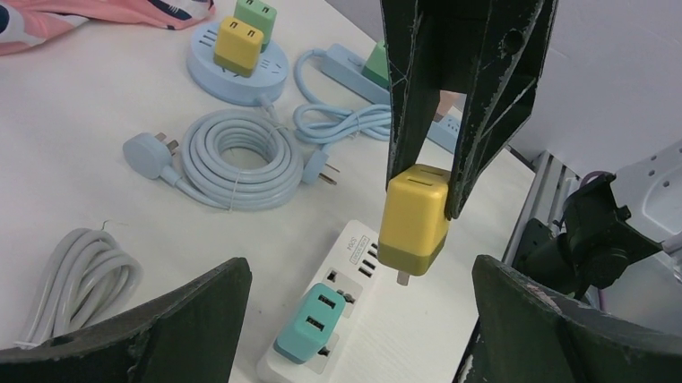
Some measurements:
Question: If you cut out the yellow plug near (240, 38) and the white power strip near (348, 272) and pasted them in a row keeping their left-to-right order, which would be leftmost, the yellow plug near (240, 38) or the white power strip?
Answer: the yellow plug

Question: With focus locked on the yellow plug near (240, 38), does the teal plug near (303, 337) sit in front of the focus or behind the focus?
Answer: in front of the focus

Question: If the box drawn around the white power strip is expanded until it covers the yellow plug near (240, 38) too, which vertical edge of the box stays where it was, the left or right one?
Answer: right

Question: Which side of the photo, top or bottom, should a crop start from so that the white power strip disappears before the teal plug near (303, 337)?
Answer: top

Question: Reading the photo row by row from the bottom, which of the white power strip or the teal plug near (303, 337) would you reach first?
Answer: the teal plug

